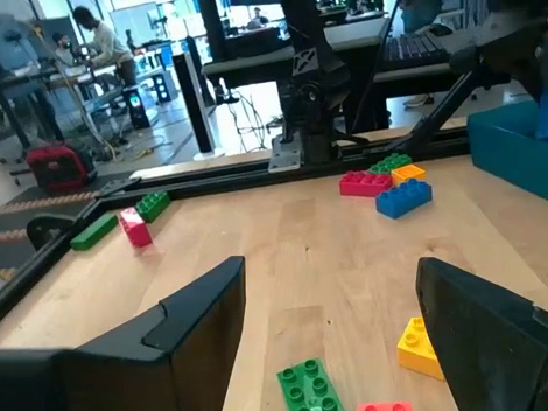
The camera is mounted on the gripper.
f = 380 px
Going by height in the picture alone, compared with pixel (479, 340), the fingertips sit higher.
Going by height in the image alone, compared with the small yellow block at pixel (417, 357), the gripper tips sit higher.
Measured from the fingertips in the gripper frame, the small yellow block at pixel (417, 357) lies 71 mm to the right, 124 mm down and 111 mm forward.
